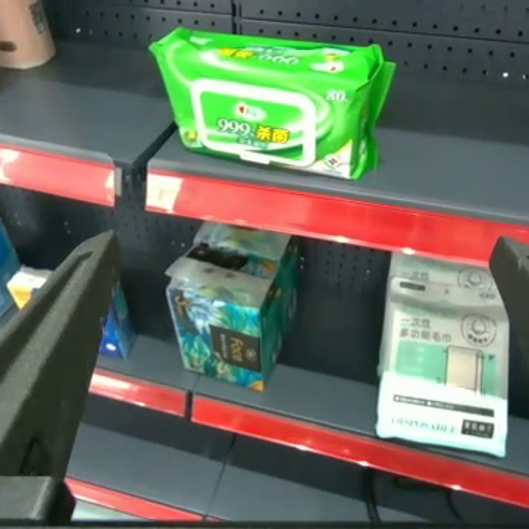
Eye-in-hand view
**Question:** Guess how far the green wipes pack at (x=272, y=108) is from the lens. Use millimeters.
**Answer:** Maybe 393 mm.

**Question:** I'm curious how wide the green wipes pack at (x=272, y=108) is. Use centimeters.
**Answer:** I'd put it at 10.8 cm.

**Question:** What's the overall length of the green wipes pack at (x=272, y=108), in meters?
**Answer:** It comes to about 0.186 m.

